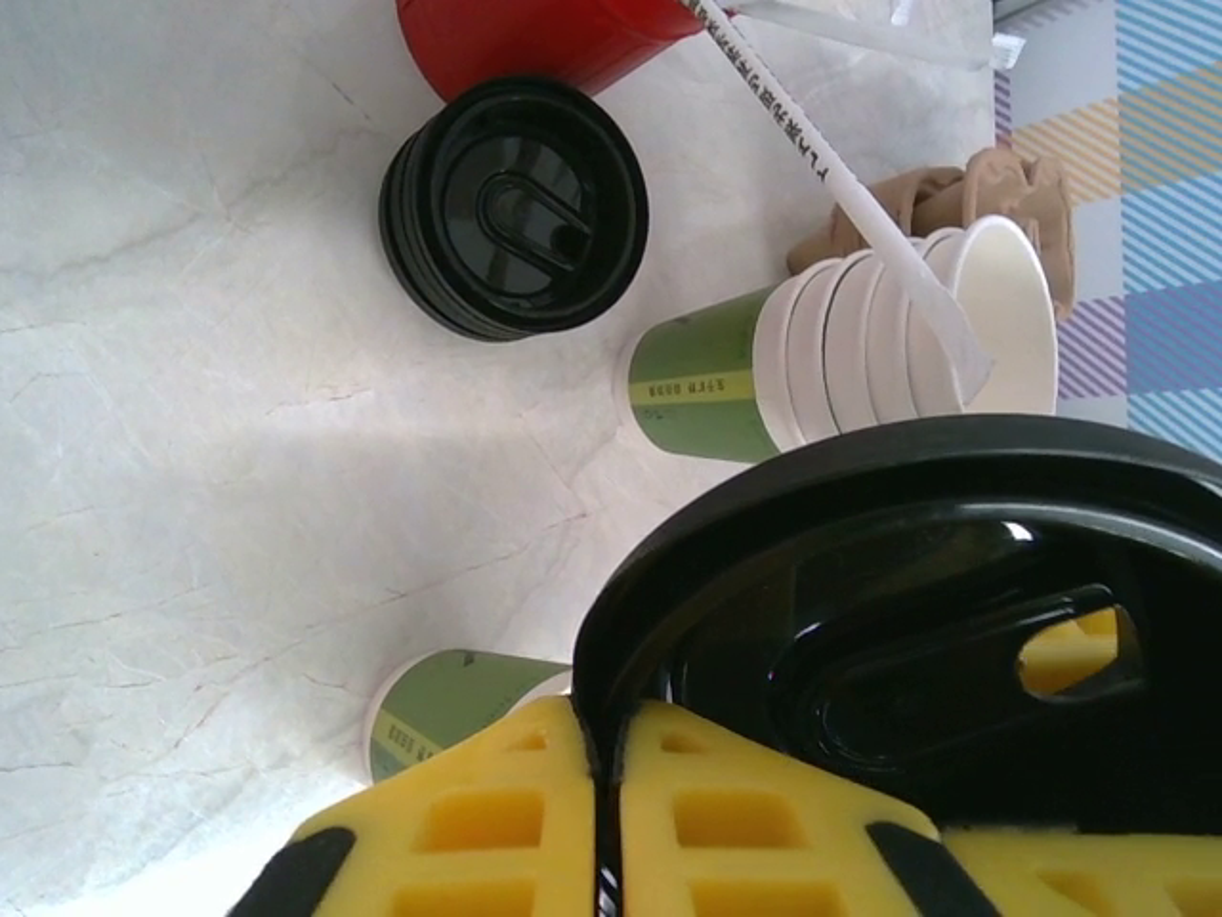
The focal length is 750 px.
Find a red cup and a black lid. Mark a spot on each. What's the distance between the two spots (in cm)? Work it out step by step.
Red cup: pixel (468, 42), depth ≈ 27.9 cm
Black lid: pixel (516, 205), depth ≈ 28.1 cm
Gap in the image plane ≈ 6.3 cm
Depth gap = 28.1 - 27.9 = 0.2 cm
Distance = sqrt(gap in the image plane^2 + depth gap^2) = sqrt(6.3^2 + 0.2^2) = 6.3 cm
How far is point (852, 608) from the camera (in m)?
0.098
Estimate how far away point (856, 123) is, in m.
0.514
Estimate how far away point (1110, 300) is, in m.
0.663
